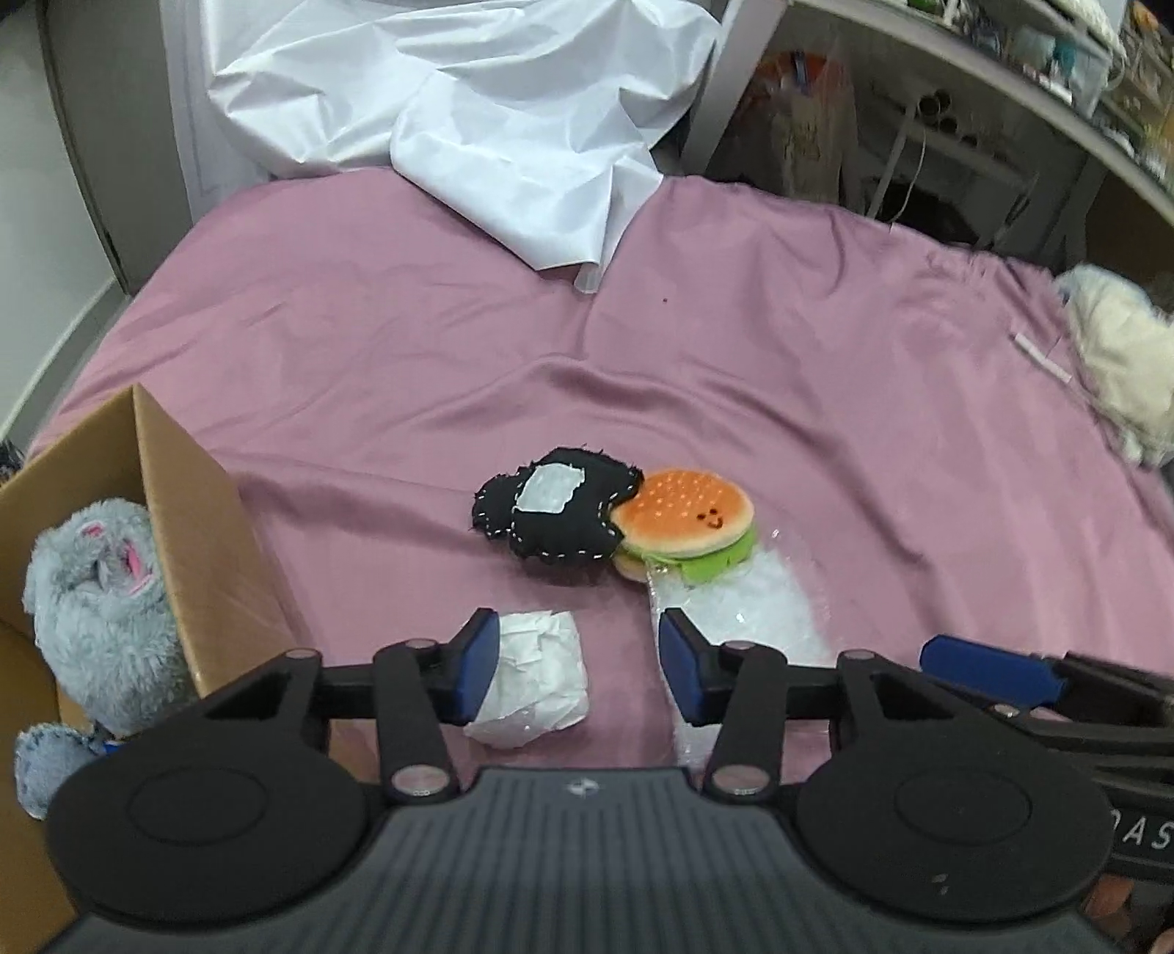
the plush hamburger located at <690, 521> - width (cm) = 5.1
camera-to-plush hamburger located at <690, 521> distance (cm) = 19.3
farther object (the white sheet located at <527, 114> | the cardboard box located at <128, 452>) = white sheet
